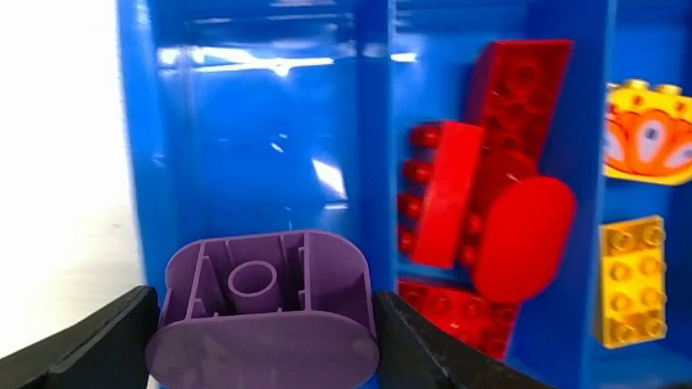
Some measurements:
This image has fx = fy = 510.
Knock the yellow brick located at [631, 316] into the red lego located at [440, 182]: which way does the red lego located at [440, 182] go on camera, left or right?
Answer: Left.
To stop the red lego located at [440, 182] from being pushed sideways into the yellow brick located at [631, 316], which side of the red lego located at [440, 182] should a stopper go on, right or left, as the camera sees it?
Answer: Right.
